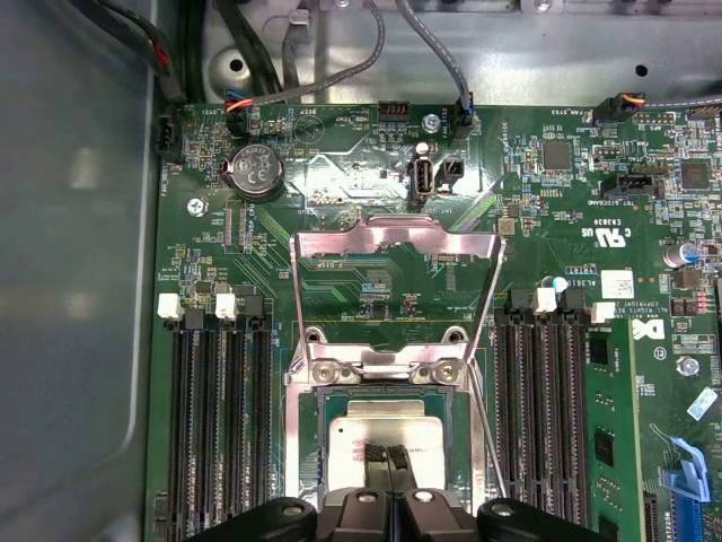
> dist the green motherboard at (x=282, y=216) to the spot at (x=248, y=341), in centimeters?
5.1 centimeters
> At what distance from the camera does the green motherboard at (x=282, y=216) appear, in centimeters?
17.9 centimeters
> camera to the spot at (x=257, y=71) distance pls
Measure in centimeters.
19.7 centimeters
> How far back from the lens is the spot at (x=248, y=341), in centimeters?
17.1 centimeters
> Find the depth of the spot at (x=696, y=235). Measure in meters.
0.182 meters
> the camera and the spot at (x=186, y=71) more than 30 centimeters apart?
No
